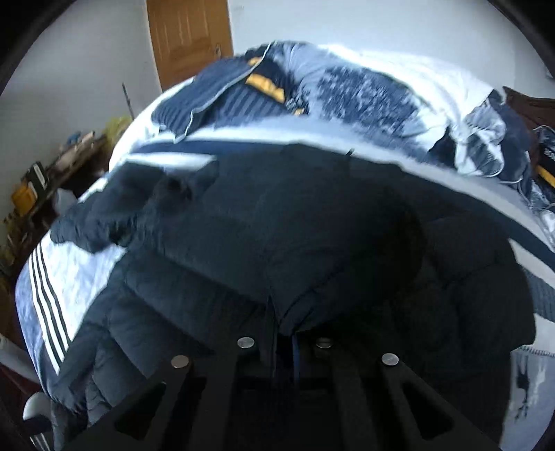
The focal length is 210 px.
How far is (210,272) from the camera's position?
0.21m

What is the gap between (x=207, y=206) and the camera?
0.28m

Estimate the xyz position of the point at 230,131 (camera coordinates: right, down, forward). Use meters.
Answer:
(-0.157, -0.346, 0.580)

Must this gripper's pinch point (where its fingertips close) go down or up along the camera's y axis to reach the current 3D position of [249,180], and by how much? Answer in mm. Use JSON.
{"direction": "up", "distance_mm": 132}

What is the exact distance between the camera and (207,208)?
278 millimetres

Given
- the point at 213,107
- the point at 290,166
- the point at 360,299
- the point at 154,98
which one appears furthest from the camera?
the point at 154,98

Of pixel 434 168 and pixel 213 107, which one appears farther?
pixel 213 107

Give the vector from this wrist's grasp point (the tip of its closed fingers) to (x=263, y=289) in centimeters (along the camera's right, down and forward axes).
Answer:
(-1.8, 0.5, 6.5)

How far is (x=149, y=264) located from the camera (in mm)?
218

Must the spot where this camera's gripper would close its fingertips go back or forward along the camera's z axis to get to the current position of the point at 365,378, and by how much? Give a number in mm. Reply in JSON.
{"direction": "back", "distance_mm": 70}

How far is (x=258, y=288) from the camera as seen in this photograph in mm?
195

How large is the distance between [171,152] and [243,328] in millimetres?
576

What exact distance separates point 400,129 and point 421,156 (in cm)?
11.0

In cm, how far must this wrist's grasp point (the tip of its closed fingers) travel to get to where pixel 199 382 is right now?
7.7

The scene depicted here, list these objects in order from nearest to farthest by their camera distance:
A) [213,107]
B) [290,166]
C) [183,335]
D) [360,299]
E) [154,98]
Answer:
[360,299] < [183,335] < [290,166] < [213,107] < [154,98]

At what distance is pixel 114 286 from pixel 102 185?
519 mm

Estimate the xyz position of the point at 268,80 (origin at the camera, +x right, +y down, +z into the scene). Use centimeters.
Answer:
(-4.6, -56.7, 58.4)

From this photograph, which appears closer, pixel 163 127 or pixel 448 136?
pixel 448 136

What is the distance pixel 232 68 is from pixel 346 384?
888 millimetres

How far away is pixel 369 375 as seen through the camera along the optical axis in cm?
6.0

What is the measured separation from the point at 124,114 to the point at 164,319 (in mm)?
2185

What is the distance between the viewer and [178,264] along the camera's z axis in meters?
0.22

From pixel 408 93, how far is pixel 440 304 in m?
0.58

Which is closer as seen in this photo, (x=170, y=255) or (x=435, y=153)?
(x=170, y=255)

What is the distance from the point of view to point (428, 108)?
0.40 metres

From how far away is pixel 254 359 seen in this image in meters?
0.07

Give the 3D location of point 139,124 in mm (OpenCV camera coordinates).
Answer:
(-634, -533, 689)
